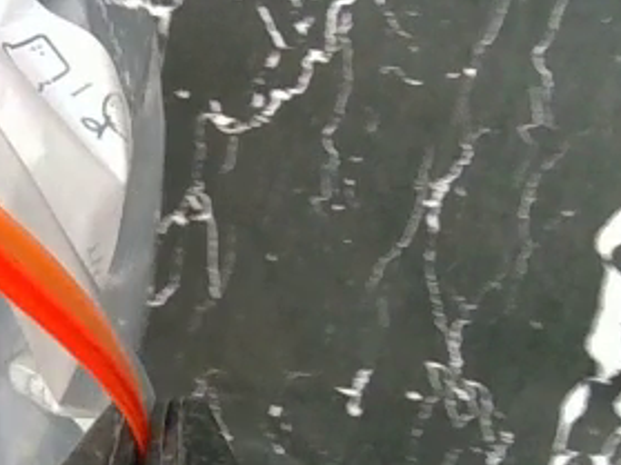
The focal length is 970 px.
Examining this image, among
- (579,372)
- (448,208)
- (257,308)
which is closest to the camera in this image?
(579,372)

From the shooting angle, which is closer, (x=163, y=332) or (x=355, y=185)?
(x=355, y=185)

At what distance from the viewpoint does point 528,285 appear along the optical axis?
29.3 centimetres

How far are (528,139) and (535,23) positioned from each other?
0.034m

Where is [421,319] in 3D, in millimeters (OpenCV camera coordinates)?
(34, 28, 308)

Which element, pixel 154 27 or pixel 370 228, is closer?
pixel 370 228

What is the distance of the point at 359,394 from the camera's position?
0.316 meters

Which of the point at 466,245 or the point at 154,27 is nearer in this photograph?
the point at 466,245

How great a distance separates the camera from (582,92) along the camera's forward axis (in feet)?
0.950

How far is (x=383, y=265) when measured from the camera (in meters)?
0.315

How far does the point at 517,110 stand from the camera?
0.979 ft

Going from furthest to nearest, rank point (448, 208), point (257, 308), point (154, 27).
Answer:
point (154, 27) > point (257, 308) > point (448, 208)

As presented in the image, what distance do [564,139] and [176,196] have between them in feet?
0.450

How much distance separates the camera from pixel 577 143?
29.0cm

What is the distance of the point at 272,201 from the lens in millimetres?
335

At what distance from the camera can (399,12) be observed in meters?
0.317

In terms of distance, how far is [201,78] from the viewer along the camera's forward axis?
1.151 feet

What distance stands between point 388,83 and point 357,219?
44 mm

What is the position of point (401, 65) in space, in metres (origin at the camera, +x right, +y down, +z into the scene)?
(0.028, -0.052, 0.316)

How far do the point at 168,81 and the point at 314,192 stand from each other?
74mm

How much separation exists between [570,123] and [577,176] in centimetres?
1.6

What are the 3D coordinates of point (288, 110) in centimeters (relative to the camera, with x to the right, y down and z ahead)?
(-0.8, -4.1, 33.3)

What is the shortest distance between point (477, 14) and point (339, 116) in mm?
53
